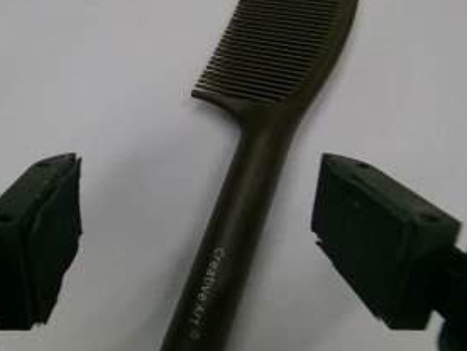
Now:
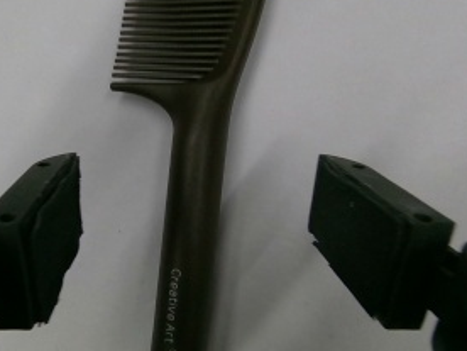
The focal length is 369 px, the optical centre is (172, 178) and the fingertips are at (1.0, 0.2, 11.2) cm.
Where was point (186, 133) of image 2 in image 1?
[252, 142]
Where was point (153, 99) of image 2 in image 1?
[227, 110]
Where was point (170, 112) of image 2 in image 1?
[240, 124]
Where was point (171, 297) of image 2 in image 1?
[208, 276]
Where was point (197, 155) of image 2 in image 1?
[257, 162]
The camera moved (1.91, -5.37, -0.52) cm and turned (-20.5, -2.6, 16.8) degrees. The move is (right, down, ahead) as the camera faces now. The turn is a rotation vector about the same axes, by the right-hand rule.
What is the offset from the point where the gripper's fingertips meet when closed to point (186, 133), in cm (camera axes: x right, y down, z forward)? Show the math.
In image 1: (252, 142)
Lens distortion: small
Corrected for the turn = (252, 142) rotated by (20.5, 2.6, -16.8) degrees = (244, -30)
Shift in y = -30 - 133 = -163 px
Pixels from centre = -30 - 178 = -208 px
Depth = (focal length · move down - pixels from centre · move ahead) / shift = (369 · (-5.37) - (-208) · (-0.52)) / (-163) = (-1981.53 - 108.16) / (-163) = -2089.69 / (-163) = 12.8 cm
Right of the camera = (x - centre x) · depth / focal length = (186 - 172) · 12.8 / 369 = 0.5 cm
Down from the camera = (y - centre y) · depth / focal length = (133 - 178) · 12.8 / 369 = -1.6 cm
From the fingertips = (right, down, depth) - fingertips = (0.5, -1.6, 12.8) - (1.0, 0.2, 11.2) = (-0.5, -1.8, 1.6) cm
Between the fingers? no
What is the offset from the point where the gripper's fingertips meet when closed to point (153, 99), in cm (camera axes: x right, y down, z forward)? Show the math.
In image 1: (227, 110)
Lens distortion: small
Corrected for the turn = (227, 110) rotated by (20.5, 2.6, -16.8) degrees = (207, -61)
Shift in y = -61 - 99 = -160 px
Pixels from centre = -61 - 178 = -239 px
Depth = (focal length · move down - pixels from centre · move ahead) / shift = (369 · (-5.37) - (-239) · (-0.52)) / (-160) = (-1981.53 - 124.28) / (-160) = -2105.81 / (-160) = 13.2 cm
Right of the camera = (x - centre x) · depth / focal length = (153 - 172) · 13.2 / 369 = -0.7 cm
Down from the camera = (y - centre y) · depth / focal length = (99 - 178) · 13.2 / 369 = -2.8 cm
From the fingertips = (right, down, depth) - fingertips = (-0.7, -2.8, 13.2) - (1.0, 0.2, 11.2) = (-1.7, -3.0, 2.0) cm
Between the fingers? no
